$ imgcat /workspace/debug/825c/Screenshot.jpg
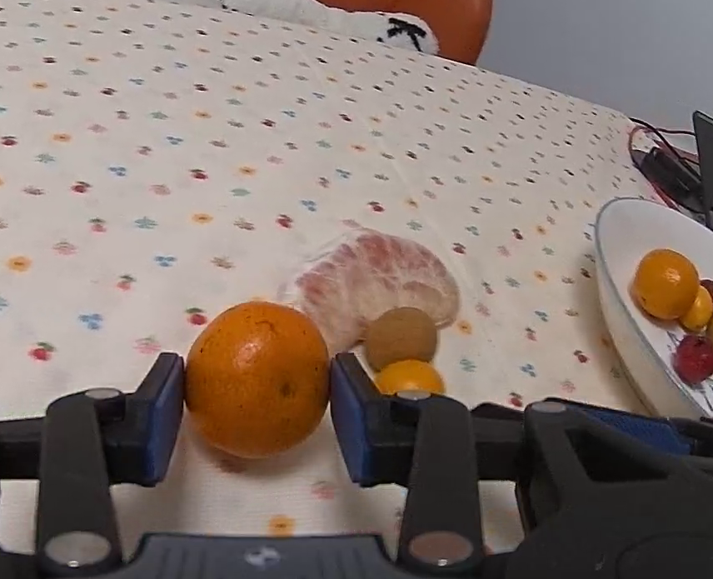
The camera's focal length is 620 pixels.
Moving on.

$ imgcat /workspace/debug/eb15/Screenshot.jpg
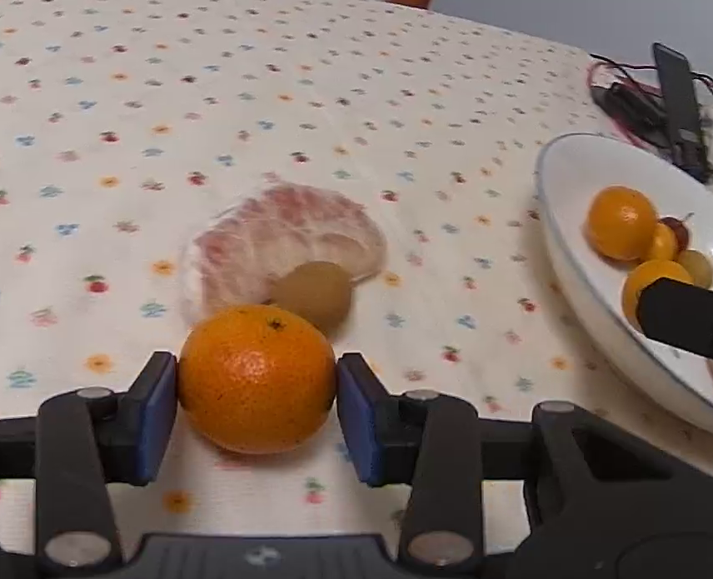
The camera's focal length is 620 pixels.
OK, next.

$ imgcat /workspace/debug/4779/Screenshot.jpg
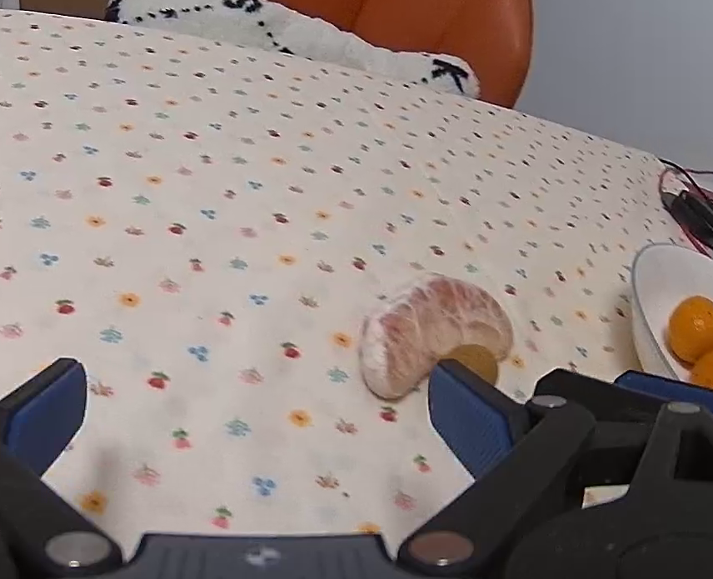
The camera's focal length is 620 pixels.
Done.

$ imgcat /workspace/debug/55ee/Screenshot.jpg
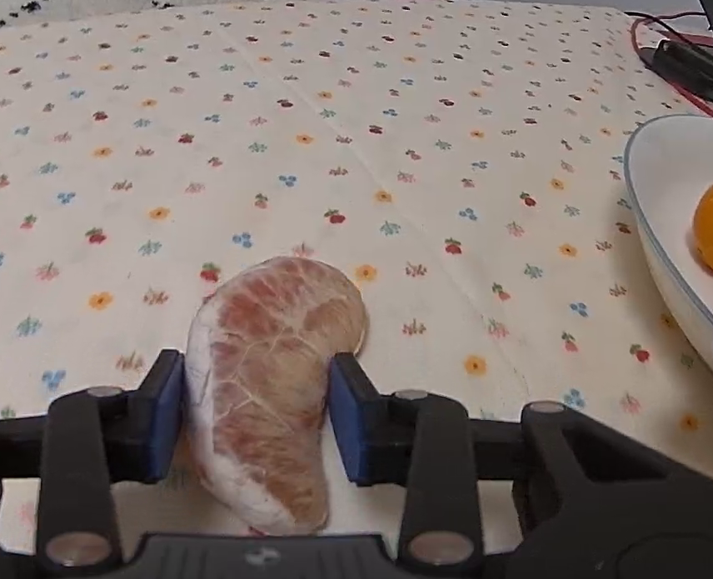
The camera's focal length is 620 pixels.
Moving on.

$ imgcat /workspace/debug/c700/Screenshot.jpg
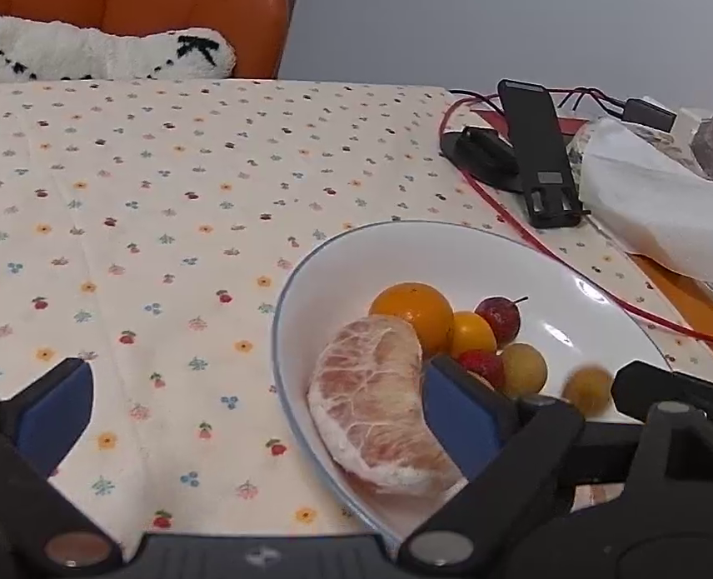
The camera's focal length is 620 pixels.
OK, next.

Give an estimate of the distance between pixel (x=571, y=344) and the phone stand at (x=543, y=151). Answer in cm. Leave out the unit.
19.6
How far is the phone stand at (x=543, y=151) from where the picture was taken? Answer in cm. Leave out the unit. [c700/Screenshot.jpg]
45.8
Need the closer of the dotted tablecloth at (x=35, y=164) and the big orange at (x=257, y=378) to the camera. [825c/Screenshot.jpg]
big orange
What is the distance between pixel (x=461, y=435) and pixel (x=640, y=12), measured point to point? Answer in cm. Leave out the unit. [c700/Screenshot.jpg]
98.5
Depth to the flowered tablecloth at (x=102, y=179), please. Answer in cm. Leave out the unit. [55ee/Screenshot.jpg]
22.7
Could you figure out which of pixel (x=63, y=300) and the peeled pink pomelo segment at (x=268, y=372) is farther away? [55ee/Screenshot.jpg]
pixel (x=63, y=300)
